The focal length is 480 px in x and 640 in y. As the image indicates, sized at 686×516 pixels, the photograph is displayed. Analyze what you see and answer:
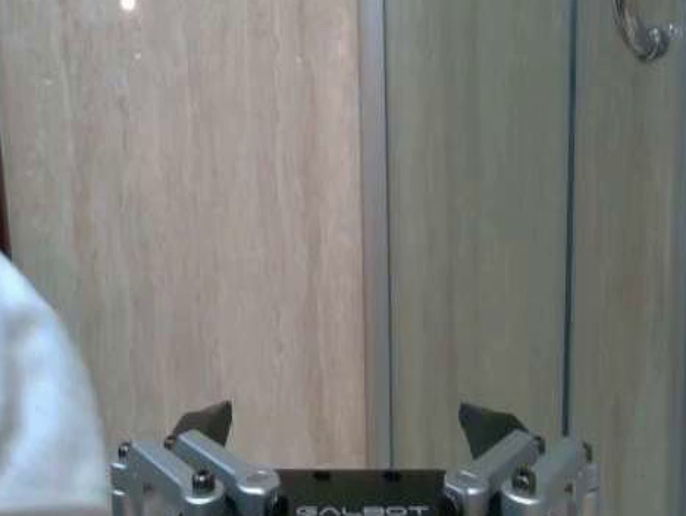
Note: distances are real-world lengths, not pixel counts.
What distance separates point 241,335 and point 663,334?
1.692 feet

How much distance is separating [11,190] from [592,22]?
64.6 centimetres

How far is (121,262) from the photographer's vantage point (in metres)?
0.63

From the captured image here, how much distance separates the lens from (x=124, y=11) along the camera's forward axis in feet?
1.99

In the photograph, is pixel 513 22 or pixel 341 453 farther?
pixel 341 453

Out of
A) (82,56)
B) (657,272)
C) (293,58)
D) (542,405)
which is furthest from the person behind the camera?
(293,58)

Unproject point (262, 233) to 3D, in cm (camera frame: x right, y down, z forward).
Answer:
(-11.9, -2.8, 69.5)

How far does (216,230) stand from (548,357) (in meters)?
0.44

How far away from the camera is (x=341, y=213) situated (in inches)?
28.87

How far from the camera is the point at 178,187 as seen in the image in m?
0.65

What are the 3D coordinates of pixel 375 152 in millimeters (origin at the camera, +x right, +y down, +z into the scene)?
(45, -116, 702)

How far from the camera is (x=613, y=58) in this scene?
0.36 metres

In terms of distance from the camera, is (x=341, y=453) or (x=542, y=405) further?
(x=341, y=453)

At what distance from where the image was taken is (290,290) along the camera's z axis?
0.72 metres

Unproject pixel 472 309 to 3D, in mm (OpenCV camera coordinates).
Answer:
(140, 42, 533)

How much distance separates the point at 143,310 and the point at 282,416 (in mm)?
238

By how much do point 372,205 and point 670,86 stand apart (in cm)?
42.8

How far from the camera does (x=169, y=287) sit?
2.158 feet

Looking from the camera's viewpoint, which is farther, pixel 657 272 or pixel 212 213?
pixel 212 213

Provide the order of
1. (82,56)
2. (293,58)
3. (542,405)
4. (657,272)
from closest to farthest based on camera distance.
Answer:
(657,272) < (542,405) < (82,56) < (293,58)

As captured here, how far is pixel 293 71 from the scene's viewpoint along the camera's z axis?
2.260 ft

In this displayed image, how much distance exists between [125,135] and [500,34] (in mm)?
466

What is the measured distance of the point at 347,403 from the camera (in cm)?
76.5
